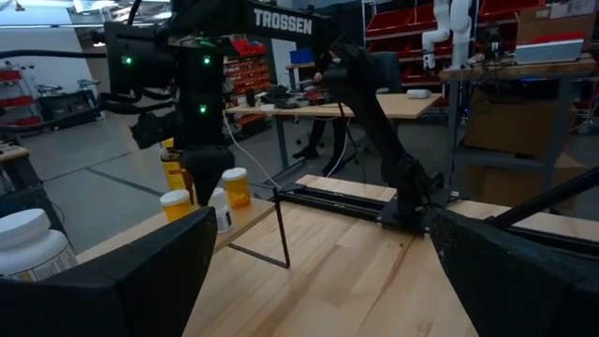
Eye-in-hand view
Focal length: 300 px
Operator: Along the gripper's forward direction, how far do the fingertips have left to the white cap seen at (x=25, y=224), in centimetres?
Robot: 17.9 cm
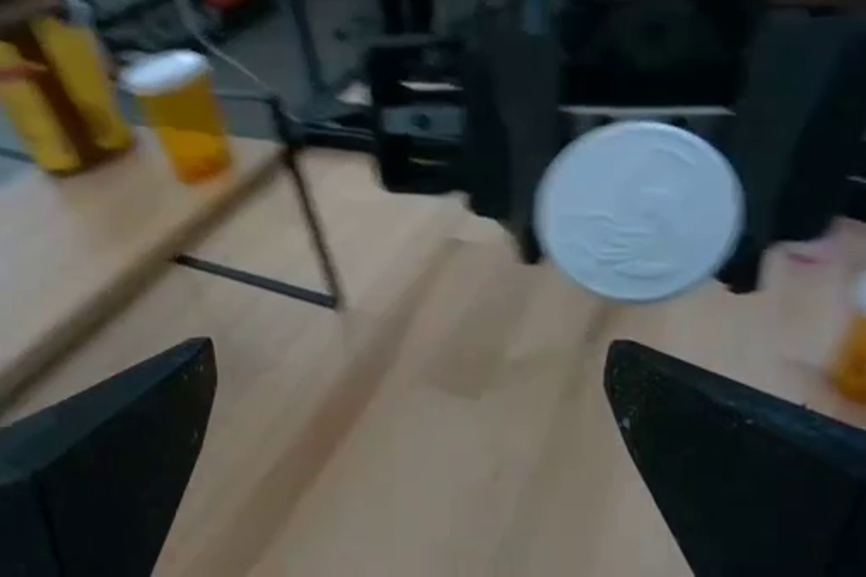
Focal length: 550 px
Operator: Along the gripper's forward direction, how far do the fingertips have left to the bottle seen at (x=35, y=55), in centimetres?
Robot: 27.5 cm
